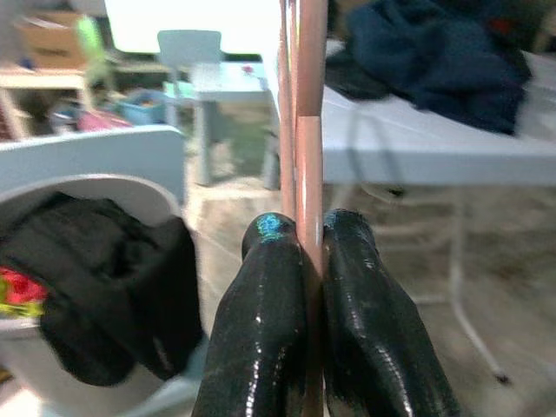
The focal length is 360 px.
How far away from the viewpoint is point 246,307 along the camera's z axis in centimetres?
6.1

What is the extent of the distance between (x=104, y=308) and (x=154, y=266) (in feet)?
0.28

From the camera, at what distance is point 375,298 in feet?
0.20

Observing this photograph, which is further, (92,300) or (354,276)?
(92,300)

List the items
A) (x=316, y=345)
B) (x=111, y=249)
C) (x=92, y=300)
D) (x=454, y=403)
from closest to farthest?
(x=454, y=403) < (x=316, y=345) < (x=92, y=300) < (x=111, y=249)

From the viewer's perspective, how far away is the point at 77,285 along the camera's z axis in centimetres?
41.6

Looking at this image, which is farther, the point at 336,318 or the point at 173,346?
the point at 173,346

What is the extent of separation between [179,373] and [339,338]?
487 millimetres

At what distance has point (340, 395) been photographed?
6.2cm

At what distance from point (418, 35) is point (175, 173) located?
0.49 meters

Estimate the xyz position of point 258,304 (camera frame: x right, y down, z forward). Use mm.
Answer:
(-4, 17, 61)

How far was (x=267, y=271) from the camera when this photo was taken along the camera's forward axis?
67 millimetres

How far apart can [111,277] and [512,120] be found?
1.782 ft

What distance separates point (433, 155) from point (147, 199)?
0.46 metres

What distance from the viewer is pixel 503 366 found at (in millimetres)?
1029

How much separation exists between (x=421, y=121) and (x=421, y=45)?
4.26 inches

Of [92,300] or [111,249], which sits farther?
[111,249]

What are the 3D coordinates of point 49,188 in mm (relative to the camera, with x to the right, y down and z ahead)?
(-394, -34, 593)

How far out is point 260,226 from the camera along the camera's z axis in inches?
3.43

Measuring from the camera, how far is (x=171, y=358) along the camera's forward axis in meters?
0.46

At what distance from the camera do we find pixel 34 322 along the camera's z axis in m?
0.38

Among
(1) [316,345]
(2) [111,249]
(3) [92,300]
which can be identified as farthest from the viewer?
(2) [111,249]

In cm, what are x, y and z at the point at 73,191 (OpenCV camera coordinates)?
(-36.3, -2.9, 61.0)
